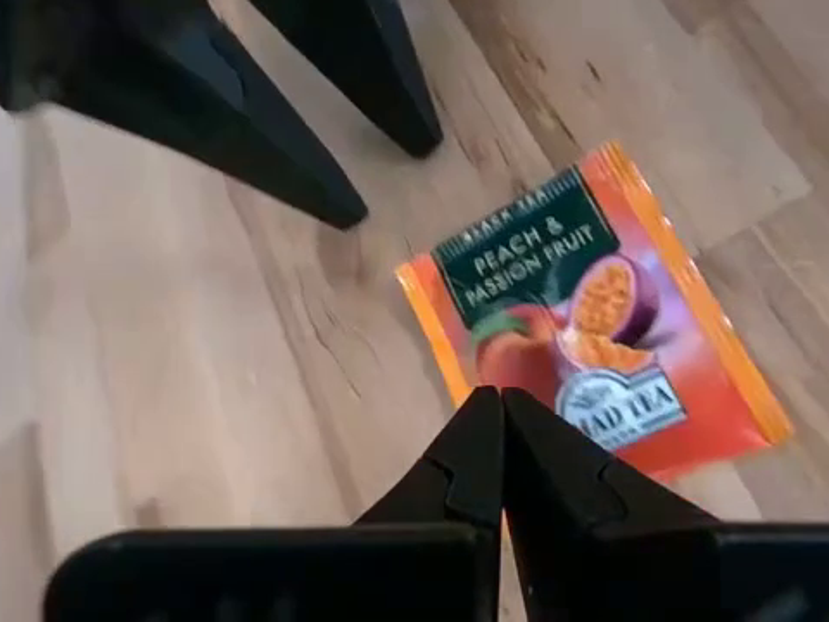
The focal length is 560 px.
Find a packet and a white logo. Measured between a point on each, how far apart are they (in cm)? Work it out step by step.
Packet: pixel (569, 311), depth ≈ 13.1 cm
White logo: pixel (619, 406), depth ≈ 12.2 cm
Difference across the image ≈ 2.3 cm
Depth difference = 13.1 - 12.2 = 0.9 cm
Distance = sqrt(difference across the image^2 + depth difference^2) = sqrt(2.3^2 + 0.9^2) = 2.5 cm
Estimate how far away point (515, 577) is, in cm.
13.0
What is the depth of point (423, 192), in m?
0.161
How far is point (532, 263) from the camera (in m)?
0.137
